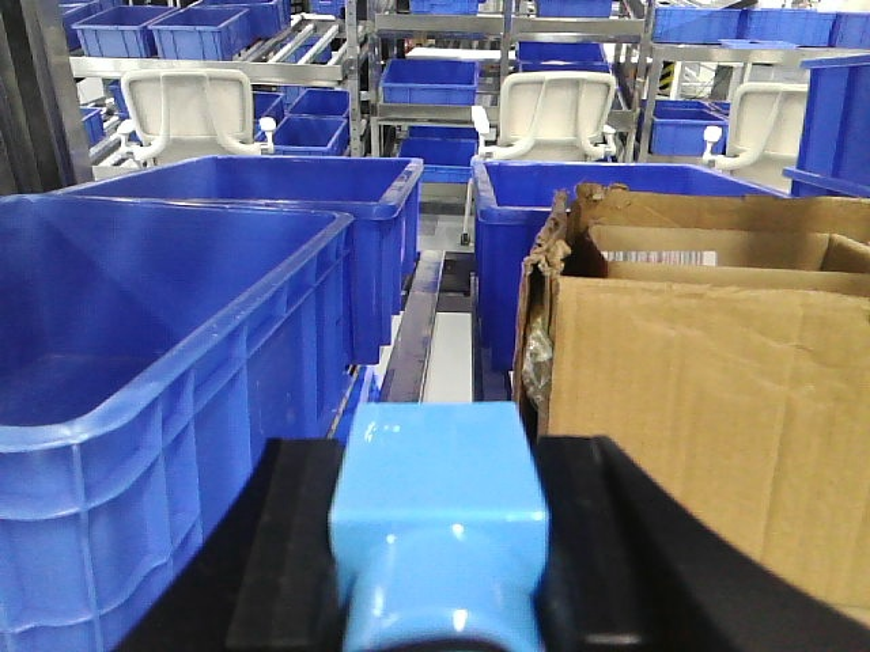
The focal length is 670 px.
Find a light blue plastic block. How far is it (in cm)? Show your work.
Location: (439, 519)
Edge pixels: (331, 527), (547, 527)
Size in the image = 547 - 331 = 216 px
Real size: about 2.8 cm
Depth = focal length * real size / size in the image = 670 * 2.8 / 216 = 8.7 cm
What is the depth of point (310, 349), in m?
0.491
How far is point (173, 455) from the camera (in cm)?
27.6
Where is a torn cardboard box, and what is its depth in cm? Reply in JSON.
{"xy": [726, 374], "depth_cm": 31.6}
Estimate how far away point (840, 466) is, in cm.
31.9
